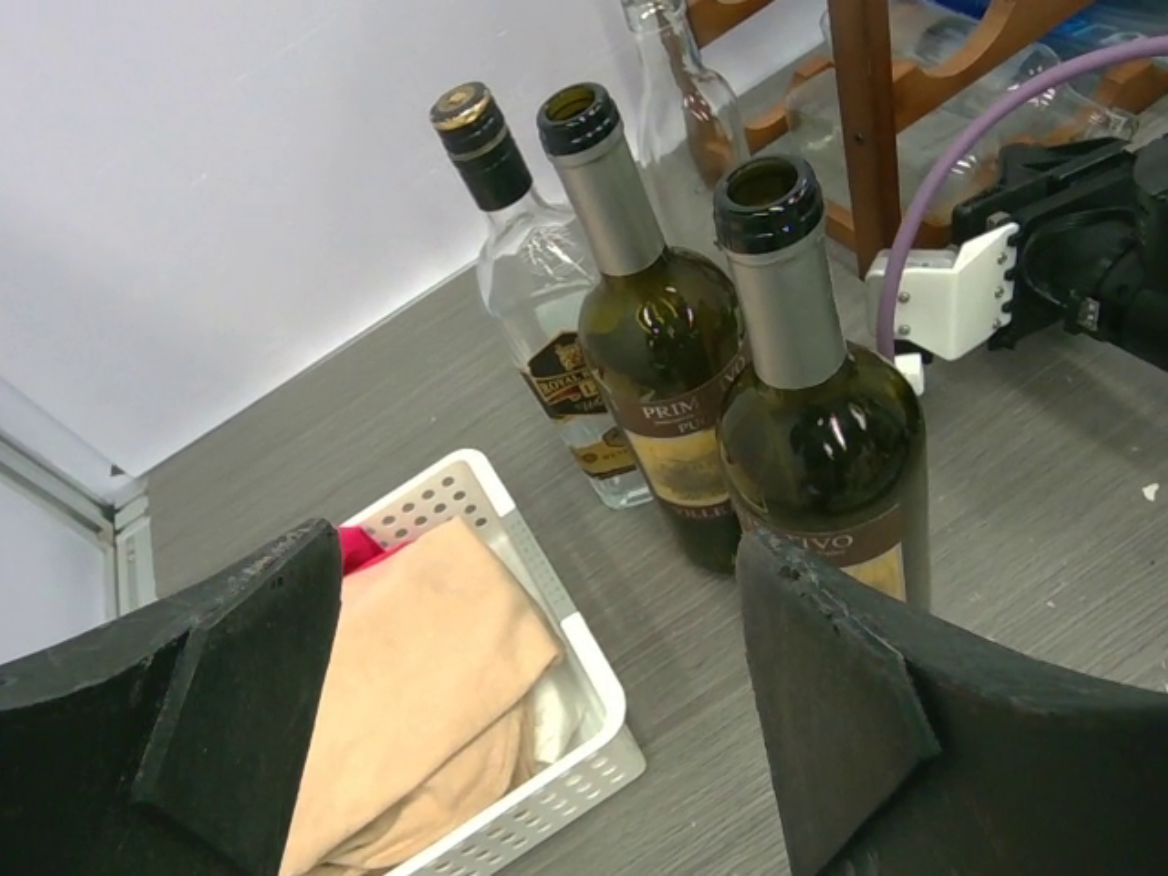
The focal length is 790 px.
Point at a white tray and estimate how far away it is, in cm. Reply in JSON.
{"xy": [455, 491], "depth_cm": 49.9}
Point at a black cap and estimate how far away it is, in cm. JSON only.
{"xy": [767, 192], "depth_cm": 20.9}
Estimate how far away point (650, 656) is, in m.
0.45
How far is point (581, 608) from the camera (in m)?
0.49
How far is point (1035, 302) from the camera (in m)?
0.41
